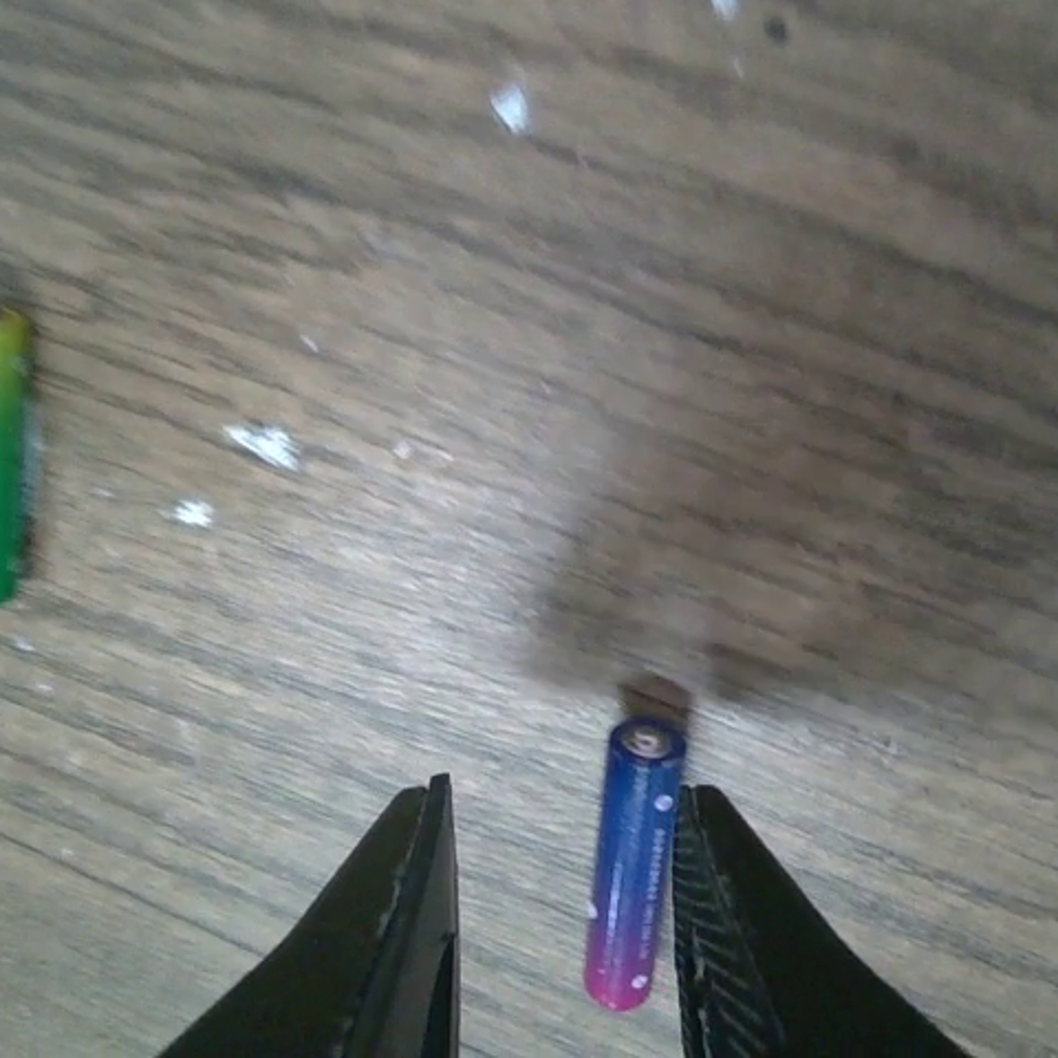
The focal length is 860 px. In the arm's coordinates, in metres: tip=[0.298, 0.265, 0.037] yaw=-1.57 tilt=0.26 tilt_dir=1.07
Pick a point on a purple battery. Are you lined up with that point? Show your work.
Purple battery: at (638, 805)
Where the gripper would land: (626, 765)
Error right in the image ~ 0.002 m
Error up in the image ~ -0.005 m
Image right, in the arm's axes = (cos(yaw), sin(yaw)) = (cos(-1.57), sin(-1.57)) = (0.001, -1.000)
Image up, in the arm's axes = (-sin(yaw), cos(yaw)) = (1.000, 0.001)
Move = error right * image right + error up * image up = 0.002 * (0.001, -1.000) + (-0.005) * (1.000, 0.001) = (-0.005, -0.002) m
Target = tip + move = (0.298, 0.265) + (-0.005, -0.002) = (0.293, 0.263) m
Length of the move = sqrt((-0.005)**2 + (-0.002)**2) = 0.005 m
Lined up (within 0.02 m)? 0.005 < 0.02, so yes
